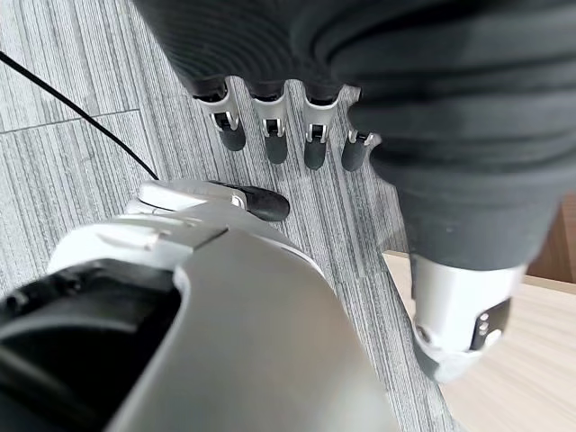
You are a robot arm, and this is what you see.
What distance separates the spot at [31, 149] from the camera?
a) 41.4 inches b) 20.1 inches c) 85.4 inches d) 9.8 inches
b)
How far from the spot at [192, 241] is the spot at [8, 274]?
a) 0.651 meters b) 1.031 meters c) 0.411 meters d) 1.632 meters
a)
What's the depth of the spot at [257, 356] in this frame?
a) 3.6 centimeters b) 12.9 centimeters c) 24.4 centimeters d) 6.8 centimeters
d)
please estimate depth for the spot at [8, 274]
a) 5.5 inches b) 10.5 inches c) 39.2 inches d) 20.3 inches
d)
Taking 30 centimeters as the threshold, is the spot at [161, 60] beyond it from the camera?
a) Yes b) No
a)
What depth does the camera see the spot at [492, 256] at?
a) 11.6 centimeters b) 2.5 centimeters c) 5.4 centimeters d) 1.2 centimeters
c)
